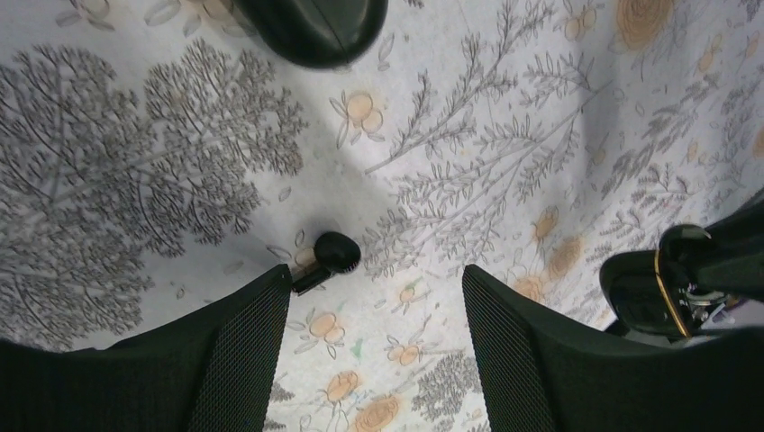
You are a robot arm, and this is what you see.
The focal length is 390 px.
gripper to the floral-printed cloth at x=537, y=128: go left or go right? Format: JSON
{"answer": "right"}
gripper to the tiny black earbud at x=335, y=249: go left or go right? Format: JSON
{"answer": "left"}
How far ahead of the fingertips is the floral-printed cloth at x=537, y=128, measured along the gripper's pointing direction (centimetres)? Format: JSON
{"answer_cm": 7.0}
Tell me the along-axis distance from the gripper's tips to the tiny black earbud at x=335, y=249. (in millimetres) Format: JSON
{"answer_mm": 7}
